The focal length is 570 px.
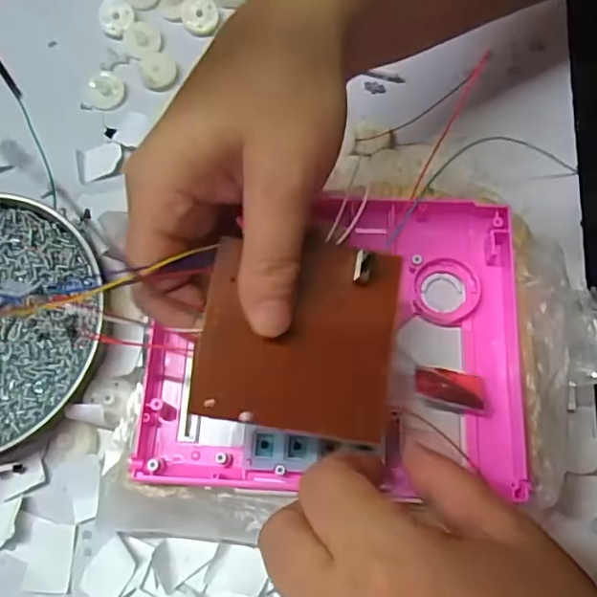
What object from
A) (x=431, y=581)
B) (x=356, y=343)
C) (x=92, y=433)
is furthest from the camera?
(x=92, y=433)

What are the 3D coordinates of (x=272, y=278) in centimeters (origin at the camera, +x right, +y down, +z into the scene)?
(-0.9, -0.7, 20.1)

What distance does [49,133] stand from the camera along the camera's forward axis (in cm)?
34.2

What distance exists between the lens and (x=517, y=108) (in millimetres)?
342

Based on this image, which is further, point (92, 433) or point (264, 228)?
point (92, 433)

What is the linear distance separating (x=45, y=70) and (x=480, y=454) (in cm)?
33.6

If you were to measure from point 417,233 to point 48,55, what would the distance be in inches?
10.39

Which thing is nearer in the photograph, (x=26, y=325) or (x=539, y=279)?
(x=539, y=279)

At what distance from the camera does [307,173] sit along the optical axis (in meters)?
0.190

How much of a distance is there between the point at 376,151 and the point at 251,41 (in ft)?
0.529

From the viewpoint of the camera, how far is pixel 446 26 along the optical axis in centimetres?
25.7

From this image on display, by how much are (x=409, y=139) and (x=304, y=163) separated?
0.164 metres

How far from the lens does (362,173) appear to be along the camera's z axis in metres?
0.324

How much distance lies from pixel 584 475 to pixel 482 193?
0.142 meters

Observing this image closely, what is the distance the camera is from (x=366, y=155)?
32.9 centimetres

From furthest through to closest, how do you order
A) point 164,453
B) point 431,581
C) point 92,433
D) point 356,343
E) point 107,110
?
point 107,110
point 92,433
point 164,453
point 356,343
point 431,581

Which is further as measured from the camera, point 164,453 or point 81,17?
point 81,17

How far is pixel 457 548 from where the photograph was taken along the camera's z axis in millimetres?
157

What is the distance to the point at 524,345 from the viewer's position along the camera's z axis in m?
0.255

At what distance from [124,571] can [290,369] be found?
134 mm

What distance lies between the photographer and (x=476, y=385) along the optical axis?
0.255 meters

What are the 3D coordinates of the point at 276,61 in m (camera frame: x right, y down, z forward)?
(-0.007, -0.074, 0.180)

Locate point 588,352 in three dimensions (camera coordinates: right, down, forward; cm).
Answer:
(13.0, 2.4, 25.7)
